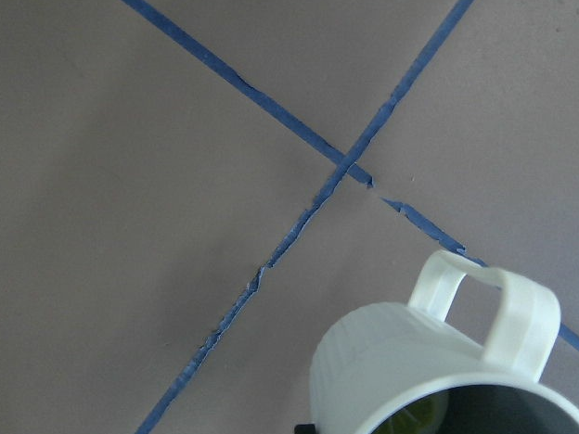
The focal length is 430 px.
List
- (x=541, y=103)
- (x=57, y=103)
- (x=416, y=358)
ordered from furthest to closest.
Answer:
(x=541, y=103) → (x=57, y=103) → (x=416, y=358)

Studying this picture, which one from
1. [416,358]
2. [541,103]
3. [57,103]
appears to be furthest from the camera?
[541,103]

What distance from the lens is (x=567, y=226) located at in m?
0.362

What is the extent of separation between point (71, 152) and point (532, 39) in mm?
365

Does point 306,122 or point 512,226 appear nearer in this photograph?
point 306,122

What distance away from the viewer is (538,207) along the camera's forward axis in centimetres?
35.7

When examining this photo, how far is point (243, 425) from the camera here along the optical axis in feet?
1.188

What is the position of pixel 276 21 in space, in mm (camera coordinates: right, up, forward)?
(-10, 145, 322)

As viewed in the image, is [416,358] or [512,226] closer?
[416,358]

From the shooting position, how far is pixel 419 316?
213 mm

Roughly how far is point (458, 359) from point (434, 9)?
28.2 centimetres

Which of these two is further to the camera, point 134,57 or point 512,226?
point 512,226

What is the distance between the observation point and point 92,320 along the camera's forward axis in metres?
0.340

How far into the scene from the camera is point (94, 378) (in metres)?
0.346

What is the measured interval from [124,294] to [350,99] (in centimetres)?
23.3

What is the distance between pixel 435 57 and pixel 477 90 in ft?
0.139

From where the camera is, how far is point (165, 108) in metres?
0.324

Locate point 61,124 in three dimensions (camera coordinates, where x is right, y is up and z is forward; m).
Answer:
(-0.168, 0.068, 0.320)

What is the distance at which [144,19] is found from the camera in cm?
31.5

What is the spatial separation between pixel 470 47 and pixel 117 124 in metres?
0.277

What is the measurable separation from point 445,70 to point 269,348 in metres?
0.263

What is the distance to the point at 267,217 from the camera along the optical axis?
13.42 inches

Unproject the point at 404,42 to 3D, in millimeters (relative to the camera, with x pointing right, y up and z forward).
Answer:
(88, 134, 331)
